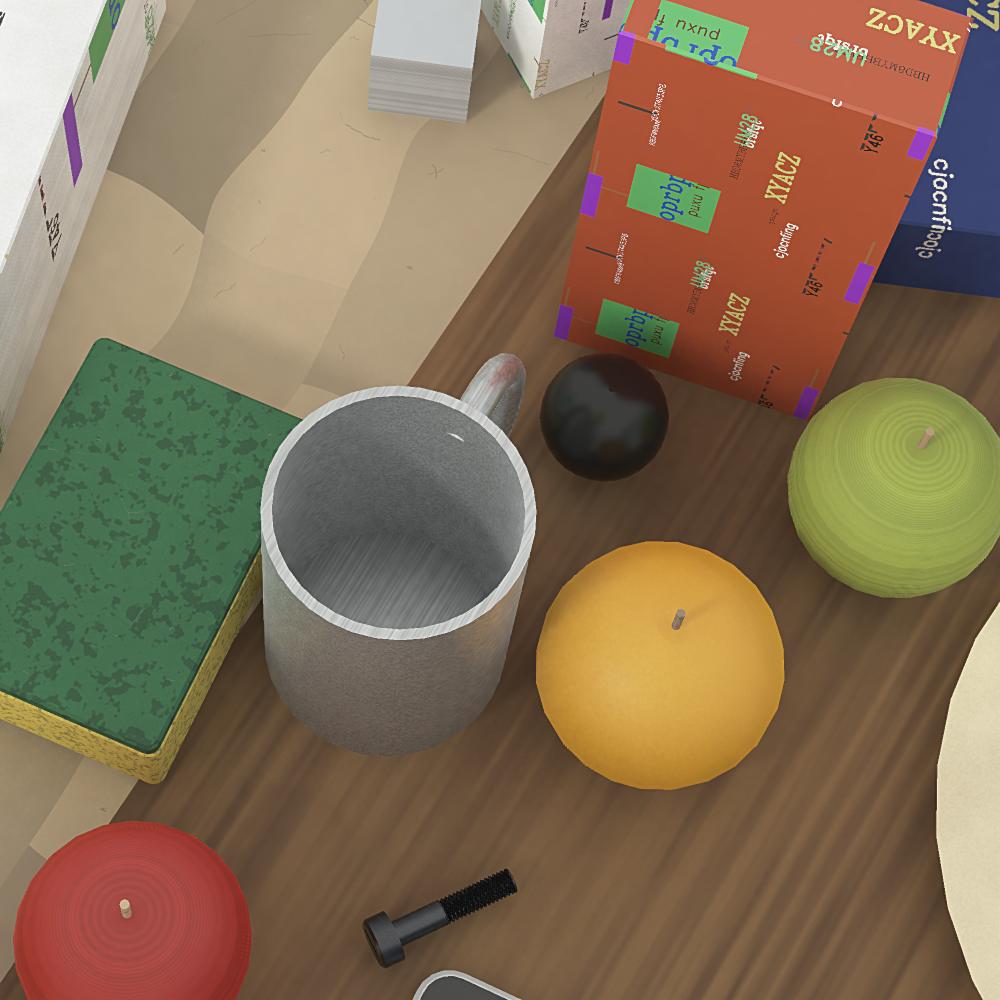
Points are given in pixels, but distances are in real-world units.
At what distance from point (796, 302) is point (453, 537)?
0.408 ft

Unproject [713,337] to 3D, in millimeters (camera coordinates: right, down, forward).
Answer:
(66, -50, 765)

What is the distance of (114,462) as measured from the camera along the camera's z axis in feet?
2.398

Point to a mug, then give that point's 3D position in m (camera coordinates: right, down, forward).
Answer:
[396,555], at (-0.032, 0.017, 0.761)

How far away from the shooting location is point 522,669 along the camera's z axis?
0.754 meters

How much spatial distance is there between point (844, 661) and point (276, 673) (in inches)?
6.87

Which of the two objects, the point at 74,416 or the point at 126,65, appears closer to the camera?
the point at 74,416

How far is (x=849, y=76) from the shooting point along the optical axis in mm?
640

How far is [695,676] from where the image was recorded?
27.12 inches

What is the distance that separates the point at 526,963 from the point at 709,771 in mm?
78

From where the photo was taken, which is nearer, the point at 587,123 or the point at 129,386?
the point at 129,386

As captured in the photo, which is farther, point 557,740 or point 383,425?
point 557,740

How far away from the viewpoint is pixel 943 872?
724 mm

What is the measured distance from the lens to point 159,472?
28.77 inches

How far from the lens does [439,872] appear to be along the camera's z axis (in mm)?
728

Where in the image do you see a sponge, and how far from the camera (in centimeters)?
(131, 556), 72.0 centimeters

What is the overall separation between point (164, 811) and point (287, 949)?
0.180ft

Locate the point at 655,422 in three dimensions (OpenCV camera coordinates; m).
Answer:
(0.047, -0.024, 0.755)

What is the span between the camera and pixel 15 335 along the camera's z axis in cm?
74.8
